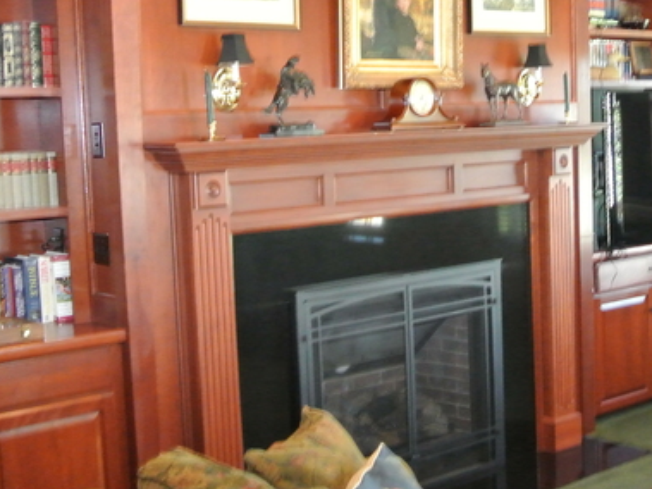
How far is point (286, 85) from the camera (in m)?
4.133
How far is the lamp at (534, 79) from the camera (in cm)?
513.0
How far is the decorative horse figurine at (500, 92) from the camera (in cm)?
495.0
